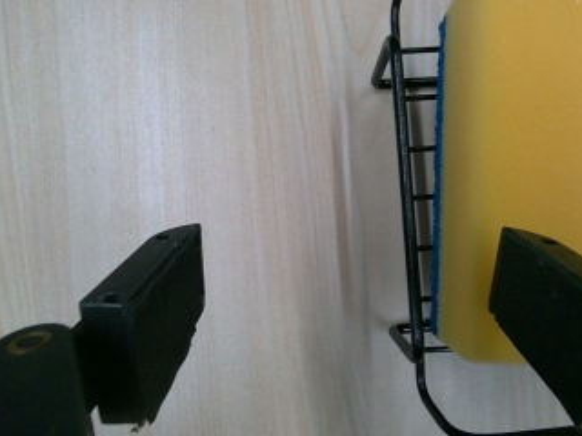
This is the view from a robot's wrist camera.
> Which is more close to camera, the sponge at (561,137) or the surface at (384,104)?
sponge at (561,137)
> Find the distance between the surface at (384,104) and the sponge at (561,137). (in cm)
7.9
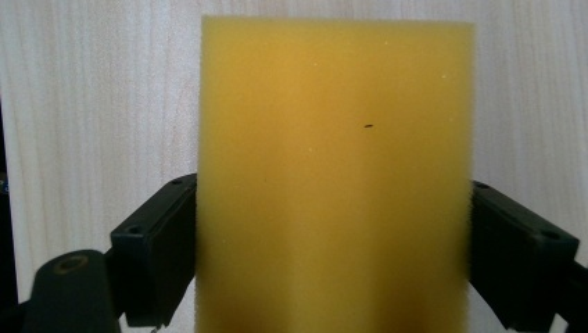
> Find the distance between the surface at (533,28) and the surface at (506,118). (in cm)
3.4
